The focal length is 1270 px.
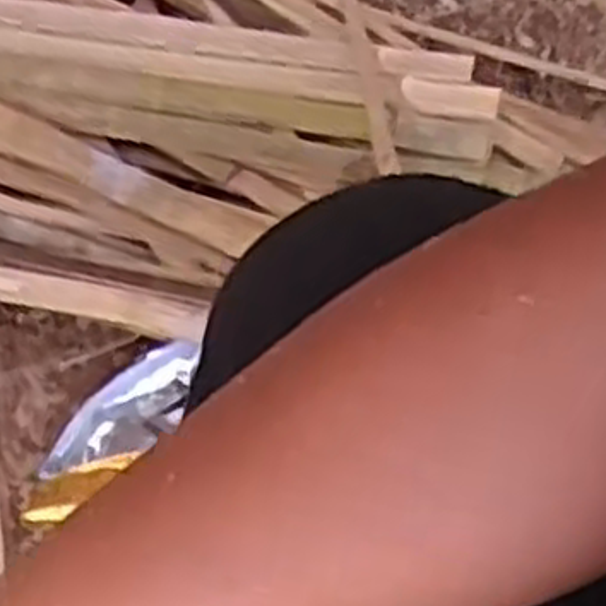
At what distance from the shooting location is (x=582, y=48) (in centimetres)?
99.9

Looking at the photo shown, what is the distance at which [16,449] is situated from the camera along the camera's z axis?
0.878 m

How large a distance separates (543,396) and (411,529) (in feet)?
0.164

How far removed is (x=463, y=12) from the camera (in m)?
1.013

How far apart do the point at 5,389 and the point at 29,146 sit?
0.167 m

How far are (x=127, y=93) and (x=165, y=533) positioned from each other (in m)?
0.593

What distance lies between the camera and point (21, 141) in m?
0.877

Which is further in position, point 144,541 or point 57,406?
point 57,406

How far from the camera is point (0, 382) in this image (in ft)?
2.893

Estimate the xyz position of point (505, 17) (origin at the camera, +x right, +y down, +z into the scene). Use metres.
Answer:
(0.162, -0.228, 1.009)

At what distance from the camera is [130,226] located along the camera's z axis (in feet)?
2.869

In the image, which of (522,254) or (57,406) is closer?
(522,254)

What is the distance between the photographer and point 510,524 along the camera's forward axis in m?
0.338

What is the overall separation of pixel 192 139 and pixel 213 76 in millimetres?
48

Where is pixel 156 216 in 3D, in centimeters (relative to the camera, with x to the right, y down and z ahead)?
(-9.8, -5.8, 86.6)

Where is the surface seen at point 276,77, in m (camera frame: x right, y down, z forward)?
(-0.018, -0.158, 0.892)

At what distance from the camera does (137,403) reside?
862mm

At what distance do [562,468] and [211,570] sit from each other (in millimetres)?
98

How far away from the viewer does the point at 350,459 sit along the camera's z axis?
33.4 cm

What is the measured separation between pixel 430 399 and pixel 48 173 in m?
0.596

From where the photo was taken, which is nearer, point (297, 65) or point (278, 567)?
point (278, 567)
